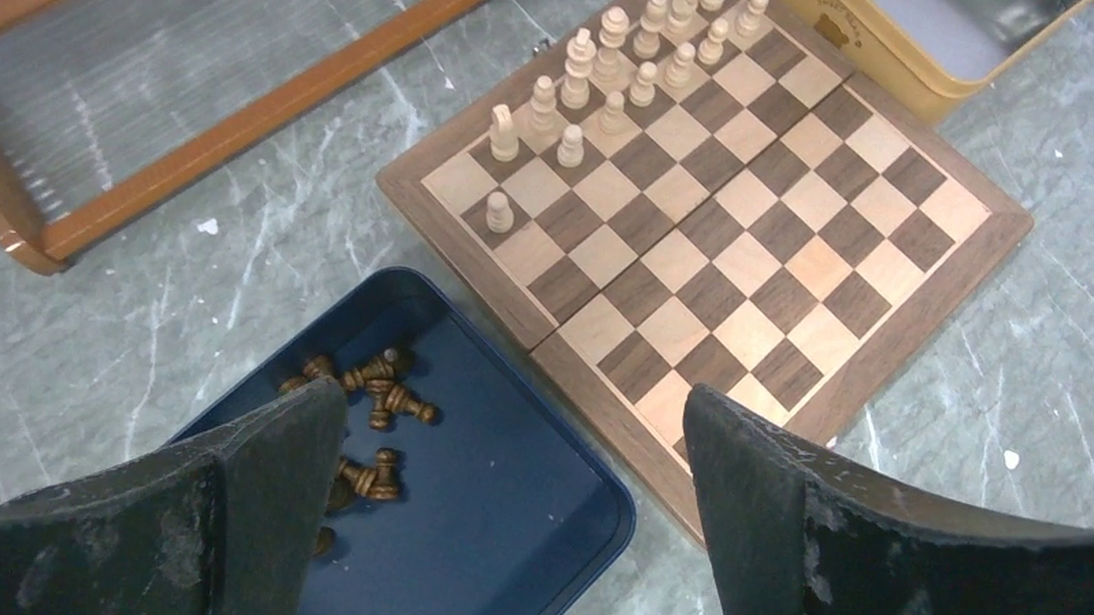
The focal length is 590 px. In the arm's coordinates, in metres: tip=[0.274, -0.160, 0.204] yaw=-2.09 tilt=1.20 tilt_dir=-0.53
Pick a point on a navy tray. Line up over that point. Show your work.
Navy tray: pixel (459, 565)
Where the gripper would land: (514, 454)
Gap right in the picture ≈ -0.029 m
Gap up in the picture ≈ -0.059 m
Picture right, in the arm's axes = (cos(yaw), sin(yaw)) = (cos(-2.09), sin(-2.09)) = (-0.496, -0.868)
Picture up, in the arm's axes = (-sin(yaw), cos(yaw)) = (0.868, -0.496)
Move = gap right * picture right + gap up * picture up = -0.029 * (-0.496, -0.868) + (-0.059) * (0.868, -0.496) = (-0.037, 0.054) m
New position = tip + move = (0.274, -0.160) + (-0.037, 0.054) = (0.237, -0.106) m
Distance to move = sqrt((-0.037)^2 + 0.054^2) = 0.065 m
Lined up before the move (within 0.02 m)? 0.065 >= 0.02, so no
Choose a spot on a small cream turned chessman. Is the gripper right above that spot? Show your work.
Small cream turned chessman: pixel (503, 136)
Where the gripper would land: (514, 454)
Gap right in the picture ≈ -0.011 m
Gap up in the picture ≈ 0.174 m
Picture right, in the arm's axes = (cos(yaw), sin(yaw)) = (cos(-2.09), sin(-2.09)) = (-0.496, -0.868)
Picture up, in the arm's axes = (-sin(yaw), cos(yaw)) = (0.868, -0.496)
Move = gap right * picture right + gap up * picture up = -0.011 * (-0.496, -0.868) + 0.174 * (0.868, -0.496) = (0.156, -0.077) m
New position = tip + move = (0.274, -0.160) + (0.156, -0.077) = (0.430, -0.237) m
Distance to move = sqrt(0.156^2 + (-0.077)^2) = 0.174 m
Lined up (within 0.02 m)? 0.174 >= 0.02, so no
